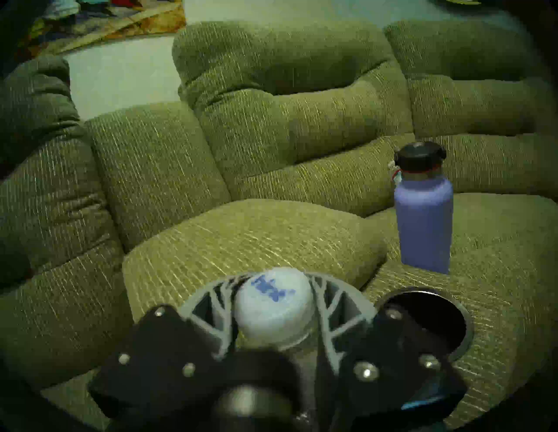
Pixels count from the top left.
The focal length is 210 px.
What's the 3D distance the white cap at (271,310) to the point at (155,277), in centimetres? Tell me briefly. About 20.2 centimeters, straight-line.
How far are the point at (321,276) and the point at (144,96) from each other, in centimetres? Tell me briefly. About 90.9 centimeters, straight-line.
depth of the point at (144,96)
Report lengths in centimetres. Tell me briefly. Looks like 69.8 centimeters.
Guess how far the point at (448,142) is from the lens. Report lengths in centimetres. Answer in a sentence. The depth is 61.5 centimeters.
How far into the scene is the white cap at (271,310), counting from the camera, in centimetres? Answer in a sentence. That's 9.1 centimeters.
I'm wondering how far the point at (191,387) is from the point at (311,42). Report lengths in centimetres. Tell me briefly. Just about 74.7 centimeters.
